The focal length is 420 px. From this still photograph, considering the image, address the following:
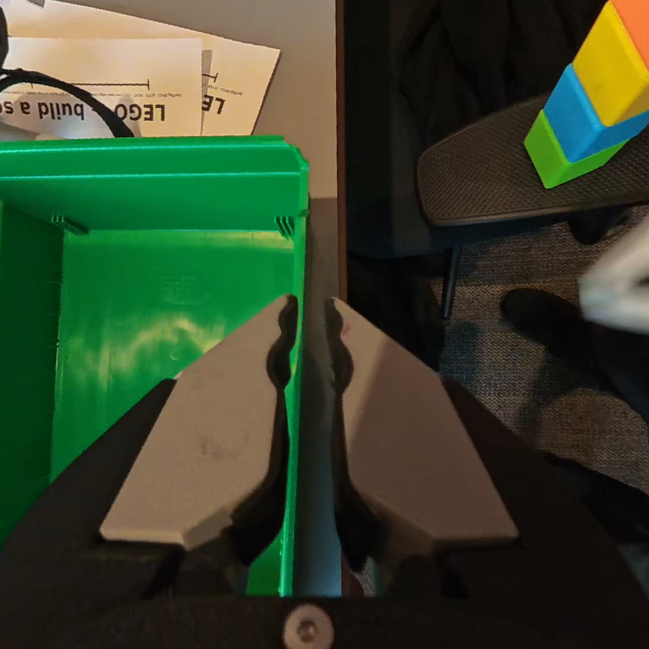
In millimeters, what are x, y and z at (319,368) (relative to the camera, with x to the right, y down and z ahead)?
(-5, 30, 278)

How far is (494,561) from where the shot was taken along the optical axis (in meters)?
0.060

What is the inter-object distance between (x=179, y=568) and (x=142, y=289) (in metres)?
0.266

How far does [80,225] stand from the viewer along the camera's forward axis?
29.3 centimetres

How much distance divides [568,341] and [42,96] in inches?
34.80

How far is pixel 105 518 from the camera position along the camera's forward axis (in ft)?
0.211

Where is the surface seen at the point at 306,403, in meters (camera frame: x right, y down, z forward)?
(-0.013, 0.053, 0.277)

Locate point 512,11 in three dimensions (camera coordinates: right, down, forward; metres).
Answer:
(0.197, -0.331, 0.465)

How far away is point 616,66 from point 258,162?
169 mm

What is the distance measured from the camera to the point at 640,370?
0.345 meters

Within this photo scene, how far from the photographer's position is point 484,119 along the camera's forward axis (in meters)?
0.326

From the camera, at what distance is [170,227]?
0.289 meters

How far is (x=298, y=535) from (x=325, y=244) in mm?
194

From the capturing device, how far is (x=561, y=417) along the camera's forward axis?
92.6 cm

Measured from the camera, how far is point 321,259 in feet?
0.926

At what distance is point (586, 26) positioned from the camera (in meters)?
0.436
